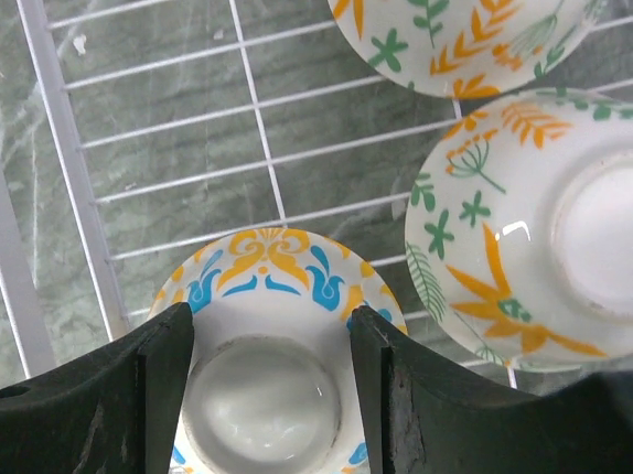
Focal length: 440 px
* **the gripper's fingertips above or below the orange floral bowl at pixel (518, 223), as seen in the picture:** Below.
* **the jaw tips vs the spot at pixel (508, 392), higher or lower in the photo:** Higher.
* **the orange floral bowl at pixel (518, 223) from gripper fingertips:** 8 centimeters.
